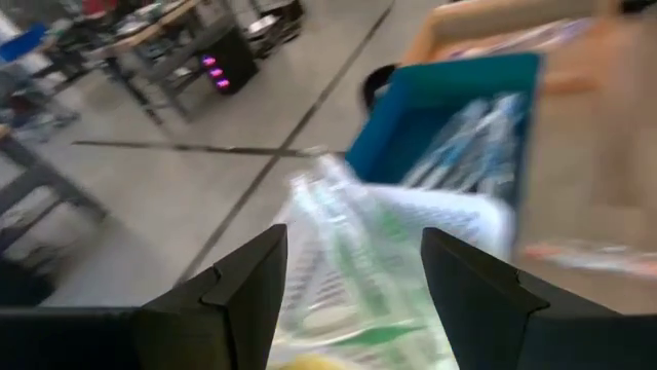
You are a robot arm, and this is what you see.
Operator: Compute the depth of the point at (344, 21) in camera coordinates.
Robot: approx. 3.714 m
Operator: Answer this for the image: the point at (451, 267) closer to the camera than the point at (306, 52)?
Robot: yes
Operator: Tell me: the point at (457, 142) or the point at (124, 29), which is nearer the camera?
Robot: the point at (457, 142)
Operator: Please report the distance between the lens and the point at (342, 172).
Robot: approx. 0.311 m
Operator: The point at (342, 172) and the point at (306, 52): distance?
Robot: approx. 3.477 m
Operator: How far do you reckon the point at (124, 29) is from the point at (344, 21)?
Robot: approx. 2.202 m
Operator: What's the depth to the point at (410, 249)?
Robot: approx. 0.291 m
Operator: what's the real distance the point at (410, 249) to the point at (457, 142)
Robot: approx. 0.186 m
